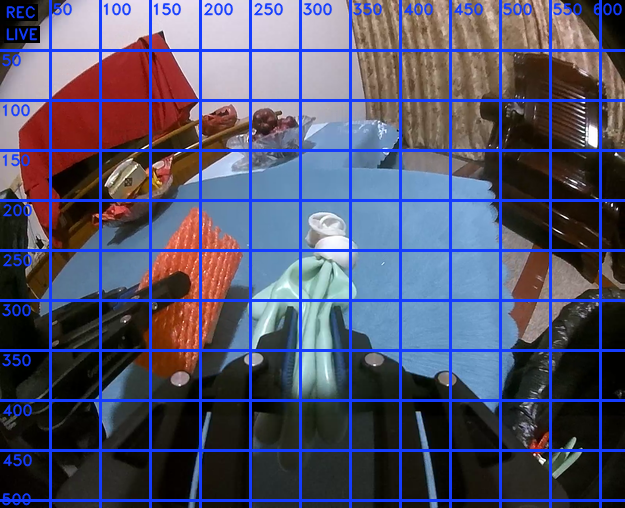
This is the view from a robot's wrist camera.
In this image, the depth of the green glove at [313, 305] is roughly 121 mm.
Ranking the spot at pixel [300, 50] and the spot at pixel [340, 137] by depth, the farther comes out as the spot at pixel [300, 50].
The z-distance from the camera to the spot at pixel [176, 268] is 155 mm.
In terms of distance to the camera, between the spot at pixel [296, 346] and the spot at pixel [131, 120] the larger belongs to the spot at pixel [131, 120].
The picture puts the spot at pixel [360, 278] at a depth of 241 mm.
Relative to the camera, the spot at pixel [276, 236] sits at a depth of 330 mm.
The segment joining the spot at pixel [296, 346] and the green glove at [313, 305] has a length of 29 mm.
